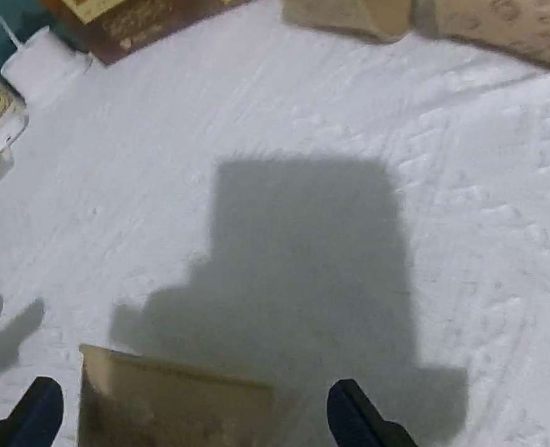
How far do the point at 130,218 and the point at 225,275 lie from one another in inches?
3.61

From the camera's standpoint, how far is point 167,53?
0.361 m

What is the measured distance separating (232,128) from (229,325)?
13.6 centimetres

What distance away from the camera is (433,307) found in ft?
0.485

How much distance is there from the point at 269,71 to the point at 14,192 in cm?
29.2

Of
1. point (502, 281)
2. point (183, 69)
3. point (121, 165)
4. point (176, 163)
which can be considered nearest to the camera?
point (502, 281)

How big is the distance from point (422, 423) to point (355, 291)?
0.063 metres

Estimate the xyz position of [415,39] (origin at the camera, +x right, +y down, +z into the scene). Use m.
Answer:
(0.105, -0.131, 0.239)

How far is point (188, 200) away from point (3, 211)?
0.248 meters

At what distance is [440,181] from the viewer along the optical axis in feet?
0.583

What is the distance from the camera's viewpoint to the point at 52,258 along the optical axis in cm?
25.4

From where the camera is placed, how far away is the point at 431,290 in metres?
0.152

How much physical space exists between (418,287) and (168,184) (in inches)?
6.58

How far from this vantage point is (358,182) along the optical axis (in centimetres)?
19.4

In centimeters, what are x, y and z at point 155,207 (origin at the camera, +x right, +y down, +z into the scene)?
(-7.6, -1.1, 23.8)

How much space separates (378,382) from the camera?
0.139 meters

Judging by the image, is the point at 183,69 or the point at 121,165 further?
the point at 183,69

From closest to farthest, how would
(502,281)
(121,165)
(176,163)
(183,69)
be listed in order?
(502,281) < (176,163) < (121,165) < (183,69)

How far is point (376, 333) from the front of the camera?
151 millimetres

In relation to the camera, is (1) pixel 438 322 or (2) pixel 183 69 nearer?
(1) pixel 438 322

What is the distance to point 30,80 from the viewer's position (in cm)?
42.1

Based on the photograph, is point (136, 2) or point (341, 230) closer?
point (341, 230)

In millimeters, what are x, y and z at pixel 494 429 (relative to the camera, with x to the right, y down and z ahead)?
(88, 71, 113)
